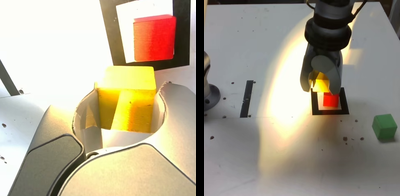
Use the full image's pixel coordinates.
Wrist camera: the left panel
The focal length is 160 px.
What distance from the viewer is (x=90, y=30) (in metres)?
0.21

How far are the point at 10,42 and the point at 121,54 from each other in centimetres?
16.1

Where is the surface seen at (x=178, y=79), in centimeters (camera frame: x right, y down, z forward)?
(11.1, -2.5, 22.1)

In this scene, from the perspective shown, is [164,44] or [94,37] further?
[94,37]

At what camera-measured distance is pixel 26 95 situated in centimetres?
28.1

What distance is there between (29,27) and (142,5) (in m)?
0.15

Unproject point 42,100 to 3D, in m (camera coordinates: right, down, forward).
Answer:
(-0.096, 0.004, 0.281)

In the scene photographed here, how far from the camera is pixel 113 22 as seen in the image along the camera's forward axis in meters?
0.20

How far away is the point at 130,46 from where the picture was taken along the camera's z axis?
8.27 inches

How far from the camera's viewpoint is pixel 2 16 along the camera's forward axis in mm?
218

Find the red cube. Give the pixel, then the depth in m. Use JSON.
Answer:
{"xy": [155, 38], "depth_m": 0.163}

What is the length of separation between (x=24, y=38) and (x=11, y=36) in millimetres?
20

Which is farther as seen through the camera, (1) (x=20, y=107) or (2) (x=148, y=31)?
(1) (x=20, y=107)

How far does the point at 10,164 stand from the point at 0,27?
328 millimetres

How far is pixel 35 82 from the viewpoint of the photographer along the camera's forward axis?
264 millimetres

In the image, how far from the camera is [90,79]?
24.5 centimetres

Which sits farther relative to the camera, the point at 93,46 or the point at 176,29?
the point at 93,46

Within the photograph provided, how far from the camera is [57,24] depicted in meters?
0.21

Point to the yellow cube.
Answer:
(126,102)
